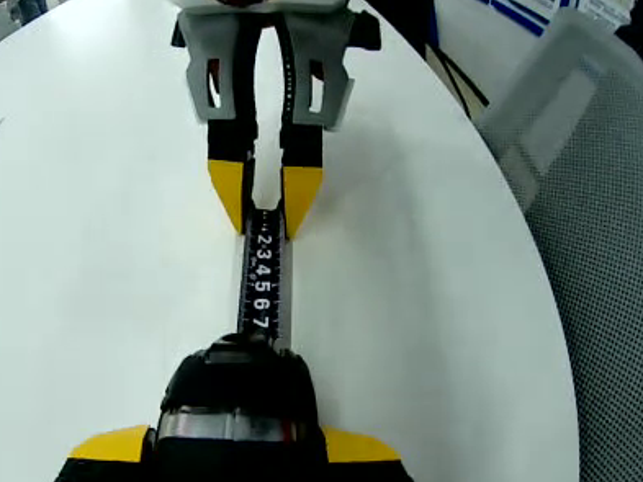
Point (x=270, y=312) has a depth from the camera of 17.1 centimetres.
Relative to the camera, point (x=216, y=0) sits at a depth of 10.9 centimetres.
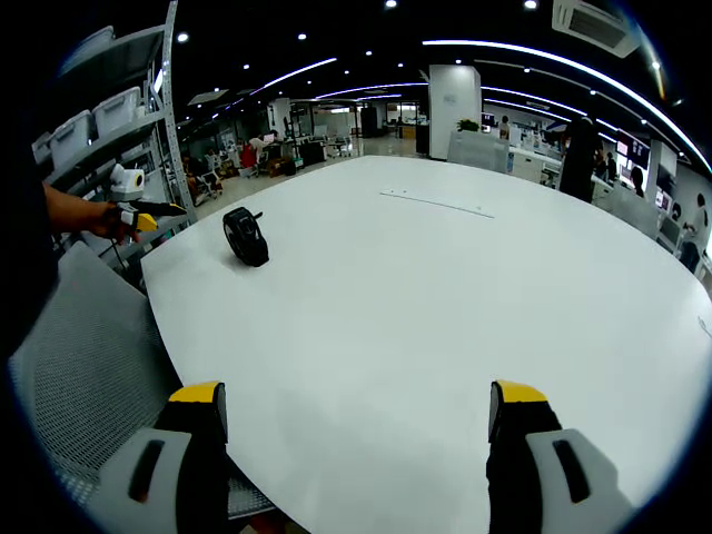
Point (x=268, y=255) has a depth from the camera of 38.2 centimetres.
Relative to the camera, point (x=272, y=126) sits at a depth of 505.3 centimetres.
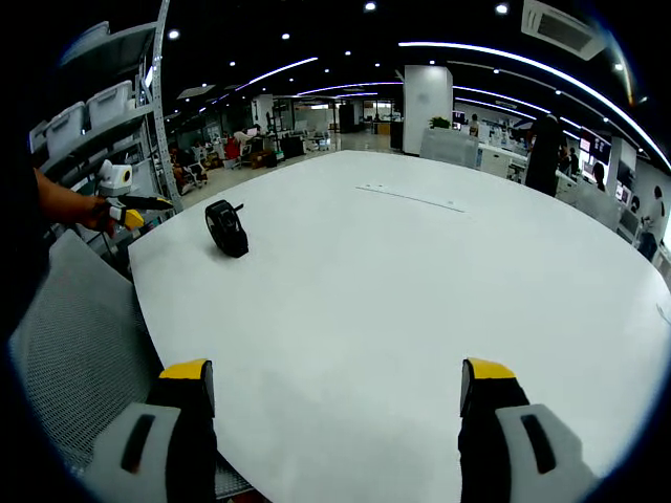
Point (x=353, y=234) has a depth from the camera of 38.7 centimetres.
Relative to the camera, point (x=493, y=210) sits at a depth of 47.2 centimetres.
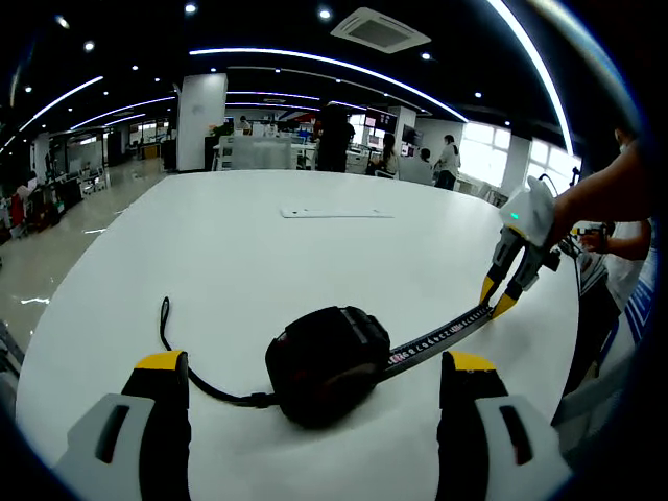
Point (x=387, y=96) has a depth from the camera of 502.2 centimetres.
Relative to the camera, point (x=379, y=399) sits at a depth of 15.7 centimetres.
